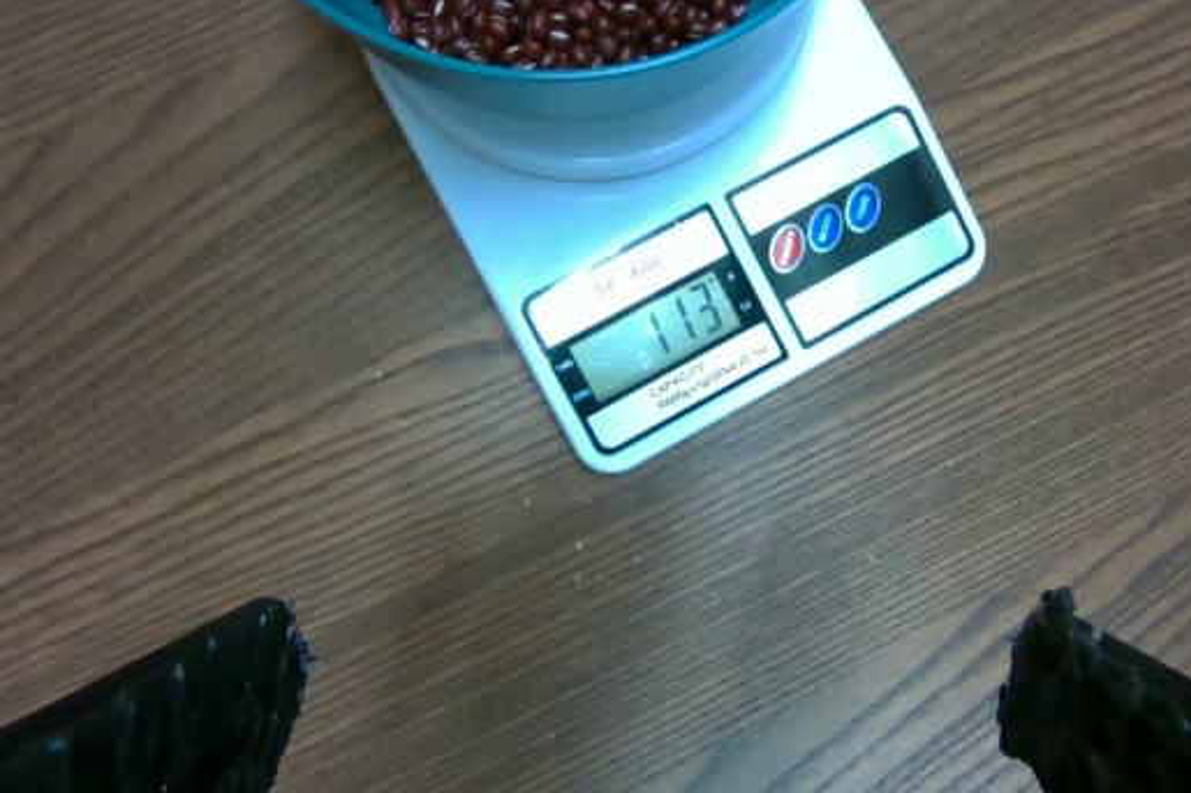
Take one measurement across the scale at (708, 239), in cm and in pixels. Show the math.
Real size ≈ 15.0 cm
Edge pixels: (481, 273), (892, 55)
Size in the image = √((892 - 481)² + (273 - 55)²) = 465 px
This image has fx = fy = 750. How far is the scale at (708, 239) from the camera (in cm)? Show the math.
Distance from the camera = focal length × real size / size in the image = 750 × 15.0 / 465 = 24.2 cm
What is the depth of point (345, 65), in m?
0.256
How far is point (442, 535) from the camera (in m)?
0.245
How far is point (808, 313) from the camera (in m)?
0.241
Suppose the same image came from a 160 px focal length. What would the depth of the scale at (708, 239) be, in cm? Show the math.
Distance from the camera = focal length × real size / size in the image = 160 × 15.0 / 465 = 5.2 cm
